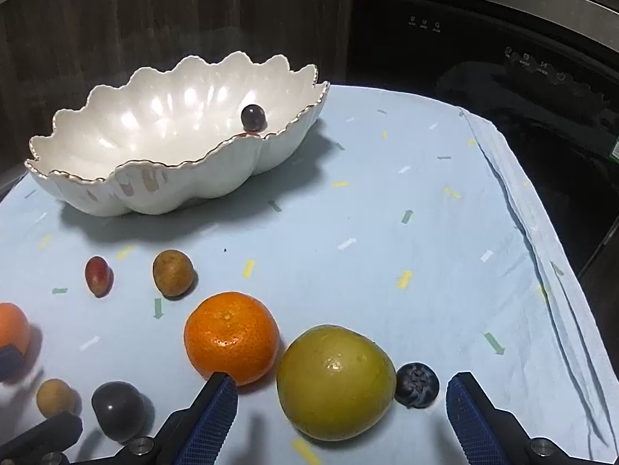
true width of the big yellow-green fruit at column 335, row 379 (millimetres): 45
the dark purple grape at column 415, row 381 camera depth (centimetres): 15
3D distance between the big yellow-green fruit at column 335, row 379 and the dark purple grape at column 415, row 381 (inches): 2
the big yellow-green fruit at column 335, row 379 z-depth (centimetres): 12
